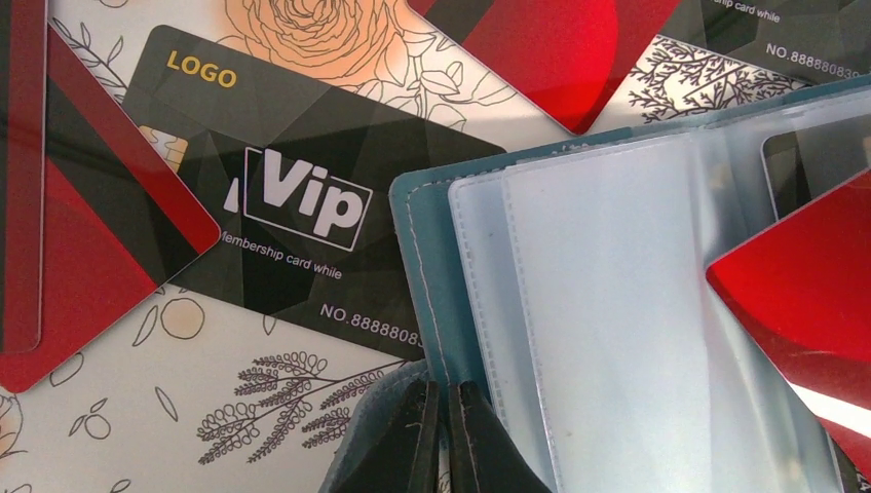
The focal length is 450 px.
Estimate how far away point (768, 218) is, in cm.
10.2
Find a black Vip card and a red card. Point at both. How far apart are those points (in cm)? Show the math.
Black Vip card: at (289, 151), depth ≈ 10.0 cm
Red card: at (131, 228), depth ≈ 9.5 cm
Difference across the image ≈ 3.7 cm
Depth difference = 10.0 − 9.5 = 0.5 cm
Total distance = √(difference across the image² + depth difference²) = √(3.7² + 0.5²) = 3.7 cm
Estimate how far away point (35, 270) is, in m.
0.09
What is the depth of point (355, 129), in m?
0.10
